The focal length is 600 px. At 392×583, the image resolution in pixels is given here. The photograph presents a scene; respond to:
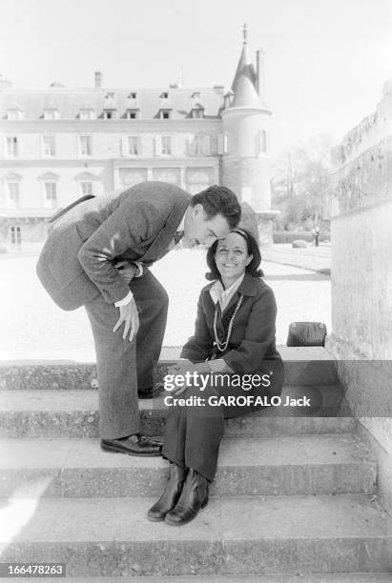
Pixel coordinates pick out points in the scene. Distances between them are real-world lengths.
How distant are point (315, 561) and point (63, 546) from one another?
3.57 feet

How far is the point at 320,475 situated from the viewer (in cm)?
295

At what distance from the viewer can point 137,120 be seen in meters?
49.6

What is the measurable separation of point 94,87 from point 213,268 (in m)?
54.2

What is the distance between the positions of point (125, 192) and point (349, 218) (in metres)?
1.31

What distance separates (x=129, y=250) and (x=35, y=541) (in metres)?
1.42

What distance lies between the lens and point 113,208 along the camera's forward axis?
3049mm

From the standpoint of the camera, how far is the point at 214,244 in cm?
330

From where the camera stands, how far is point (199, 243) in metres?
3.02

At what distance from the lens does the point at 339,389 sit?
3.62 meters

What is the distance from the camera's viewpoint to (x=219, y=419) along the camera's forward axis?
9.37ft

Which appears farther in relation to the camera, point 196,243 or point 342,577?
point 196,243

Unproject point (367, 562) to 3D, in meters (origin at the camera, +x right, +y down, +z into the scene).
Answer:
(0.74, 1.17, 2.59)

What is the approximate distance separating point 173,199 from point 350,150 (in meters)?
1.13

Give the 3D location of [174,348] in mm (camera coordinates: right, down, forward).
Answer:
(-159, 411, 4344)

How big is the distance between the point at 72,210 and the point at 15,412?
116cm

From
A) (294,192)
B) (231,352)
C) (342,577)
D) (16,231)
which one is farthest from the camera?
(294,192)

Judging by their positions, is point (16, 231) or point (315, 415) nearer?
point (315, 415)

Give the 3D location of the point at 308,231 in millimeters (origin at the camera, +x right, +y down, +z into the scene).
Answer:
(10099, -5349, 53812)

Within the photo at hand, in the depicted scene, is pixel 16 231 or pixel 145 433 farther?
pixel 16 231

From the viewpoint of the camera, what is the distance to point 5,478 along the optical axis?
9.77 ft

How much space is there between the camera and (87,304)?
10.2ft

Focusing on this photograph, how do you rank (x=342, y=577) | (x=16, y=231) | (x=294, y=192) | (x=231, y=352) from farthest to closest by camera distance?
(x=294, y=192) → (x=16, y=231) → (x=231, y=352) → (x=342, y=577)
